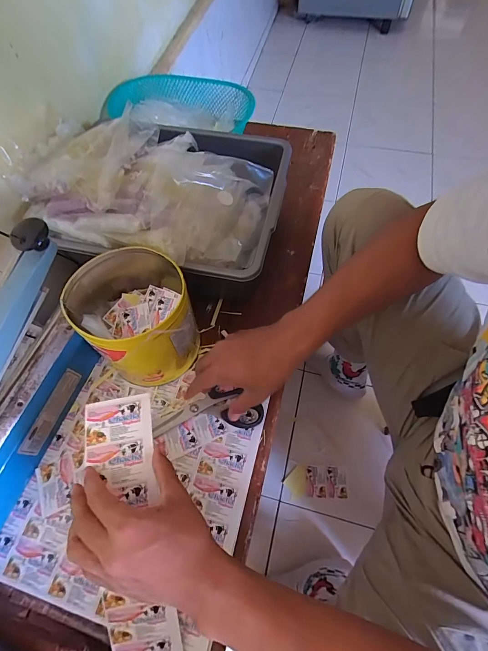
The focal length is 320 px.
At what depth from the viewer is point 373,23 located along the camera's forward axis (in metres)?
1.513

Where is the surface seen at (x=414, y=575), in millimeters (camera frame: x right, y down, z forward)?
(195, 286, 367)

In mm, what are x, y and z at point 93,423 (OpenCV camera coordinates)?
(-174, 113, 371)

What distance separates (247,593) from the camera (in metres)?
0.265

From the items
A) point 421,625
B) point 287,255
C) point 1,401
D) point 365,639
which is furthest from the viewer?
point 287,255

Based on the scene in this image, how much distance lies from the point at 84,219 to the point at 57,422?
1.006 ft

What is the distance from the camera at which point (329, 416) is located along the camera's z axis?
0.767 meters

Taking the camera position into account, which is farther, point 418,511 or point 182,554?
point 418,511

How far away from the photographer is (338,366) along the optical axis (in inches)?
27.43

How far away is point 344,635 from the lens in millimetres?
253

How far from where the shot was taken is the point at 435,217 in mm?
329

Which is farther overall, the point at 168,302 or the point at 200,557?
the point at 168,302

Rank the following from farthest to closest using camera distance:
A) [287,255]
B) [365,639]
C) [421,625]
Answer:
[287,255] → [421,625] → [365,639]

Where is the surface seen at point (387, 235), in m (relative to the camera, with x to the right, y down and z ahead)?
(0.171, -0.107, 0.383)

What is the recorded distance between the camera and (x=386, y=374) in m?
0.511

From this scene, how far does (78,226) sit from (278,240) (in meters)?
0.345

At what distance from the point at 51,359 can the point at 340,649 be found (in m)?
0.451

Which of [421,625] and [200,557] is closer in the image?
[200,557]

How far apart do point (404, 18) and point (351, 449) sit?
2.134 metres

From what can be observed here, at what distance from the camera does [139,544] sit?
27.5 cm

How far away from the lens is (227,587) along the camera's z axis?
0.268 meters

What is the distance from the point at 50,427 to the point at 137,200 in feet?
1.140

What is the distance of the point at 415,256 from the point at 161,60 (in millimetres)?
855
